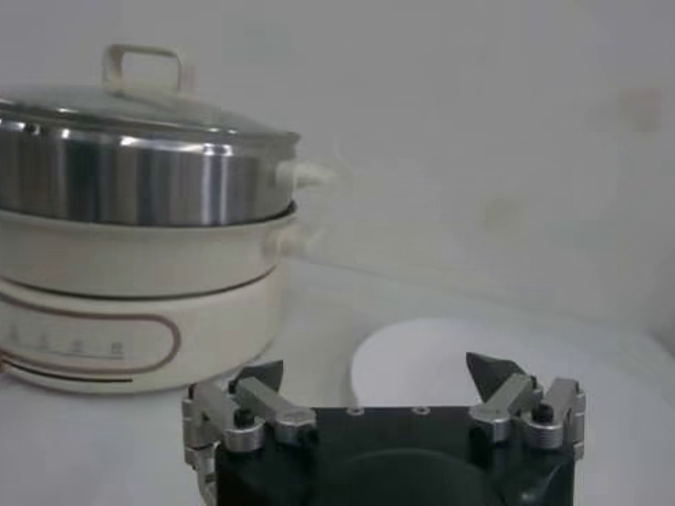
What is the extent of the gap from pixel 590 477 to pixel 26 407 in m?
0.449

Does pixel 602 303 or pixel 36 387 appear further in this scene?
pixel 602 303

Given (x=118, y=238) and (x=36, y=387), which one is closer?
(x=118, y=238)

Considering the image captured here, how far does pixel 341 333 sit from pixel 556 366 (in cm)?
25.0

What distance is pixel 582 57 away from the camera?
24.52 inches

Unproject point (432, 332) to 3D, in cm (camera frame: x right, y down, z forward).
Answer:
(11.2, 9.3, 52.7)

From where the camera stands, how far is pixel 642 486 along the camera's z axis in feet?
1.104

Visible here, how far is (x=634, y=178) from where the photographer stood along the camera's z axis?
2.092 ft

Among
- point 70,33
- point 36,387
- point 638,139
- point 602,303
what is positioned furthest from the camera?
point 70,33

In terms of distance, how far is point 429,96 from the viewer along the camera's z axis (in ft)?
2.267

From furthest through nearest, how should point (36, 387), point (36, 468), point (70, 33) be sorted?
point (70, 33) > point (36, 387) > point (36, 468)

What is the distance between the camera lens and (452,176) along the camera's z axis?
2.315 feet

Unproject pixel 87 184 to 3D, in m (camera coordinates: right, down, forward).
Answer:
(-0.171, -0.047, 0.318)

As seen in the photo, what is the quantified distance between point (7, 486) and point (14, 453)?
0.031 metres

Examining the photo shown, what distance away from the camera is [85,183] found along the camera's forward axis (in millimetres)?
317

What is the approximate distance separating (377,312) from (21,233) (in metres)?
0.411

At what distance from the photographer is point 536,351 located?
0.526 meters

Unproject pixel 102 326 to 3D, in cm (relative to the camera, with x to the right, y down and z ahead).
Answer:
(-17.7, 5.6, 34.7)

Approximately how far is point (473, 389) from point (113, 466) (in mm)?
323

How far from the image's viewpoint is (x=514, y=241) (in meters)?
0.702

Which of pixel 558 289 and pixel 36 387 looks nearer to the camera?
pixel 36 387

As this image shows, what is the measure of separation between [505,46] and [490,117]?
10.0 cm

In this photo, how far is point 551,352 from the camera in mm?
524
